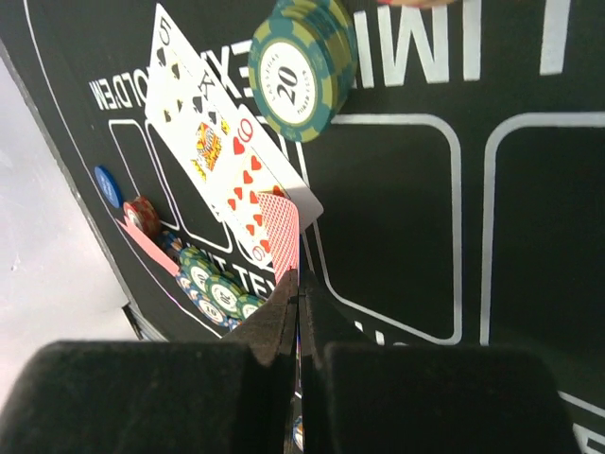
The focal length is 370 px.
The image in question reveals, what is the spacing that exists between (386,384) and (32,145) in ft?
2.327

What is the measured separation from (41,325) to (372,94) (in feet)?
2.480

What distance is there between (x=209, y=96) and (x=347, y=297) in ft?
0.403

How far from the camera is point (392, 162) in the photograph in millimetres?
128

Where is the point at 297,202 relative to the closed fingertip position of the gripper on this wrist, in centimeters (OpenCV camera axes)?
(-0.1, -3.3, 2.8)

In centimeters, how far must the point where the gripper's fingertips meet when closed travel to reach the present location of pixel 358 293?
4.1

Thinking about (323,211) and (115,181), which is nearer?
(323,211)

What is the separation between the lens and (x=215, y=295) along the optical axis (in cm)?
28.7

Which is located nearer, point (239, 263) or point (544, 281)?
point (544, 281)

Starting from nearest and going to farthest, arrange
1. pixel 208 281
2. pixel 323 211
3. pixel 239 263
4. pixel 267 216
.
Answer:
pixel 323 211, pixel 267 216, pixel 239 263, pixel 208 281

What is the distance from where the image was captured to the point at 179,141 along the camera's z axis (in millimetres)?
236

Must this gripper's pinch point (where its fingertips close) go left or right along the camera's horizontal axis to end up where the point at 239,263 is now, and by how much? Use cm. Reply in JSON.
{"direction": "left", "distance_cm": 4.2}

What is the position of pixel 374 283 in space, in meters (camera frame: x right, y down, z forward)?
(0.032, 0.023, 0.165)

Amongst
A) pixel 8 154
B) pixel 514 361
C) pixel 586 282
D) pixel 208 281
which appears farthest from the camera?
pixel 8 154

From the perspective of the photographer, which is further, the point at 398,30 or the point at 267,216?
the point at 267,216

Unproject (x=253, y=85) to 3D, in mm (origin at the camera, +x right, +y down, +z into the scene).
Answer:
(-18, -53, 136)

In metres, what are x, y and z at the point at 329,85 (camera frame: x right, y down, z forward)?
(0.008, -0.044, 0.112)

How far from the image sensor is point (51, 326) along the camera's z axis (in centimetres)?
66.7

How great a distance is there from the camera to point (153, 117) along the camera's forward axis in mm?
247

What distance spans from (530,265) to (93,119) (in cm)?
36.9

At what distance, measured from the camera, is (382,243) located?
0.491 ft

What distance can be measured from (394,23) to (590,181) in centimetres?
6.6

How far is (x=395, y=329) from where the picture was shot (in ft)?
0.556

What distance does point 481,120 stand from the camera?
100 mm

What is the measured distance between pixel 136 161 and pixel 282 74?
0.752 ft

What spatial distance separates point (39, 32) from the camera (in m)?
0.336

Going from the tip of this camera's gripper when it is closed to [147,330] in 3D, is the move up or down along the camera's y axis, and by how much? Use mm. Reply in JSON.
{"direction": "down", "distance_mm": 172}
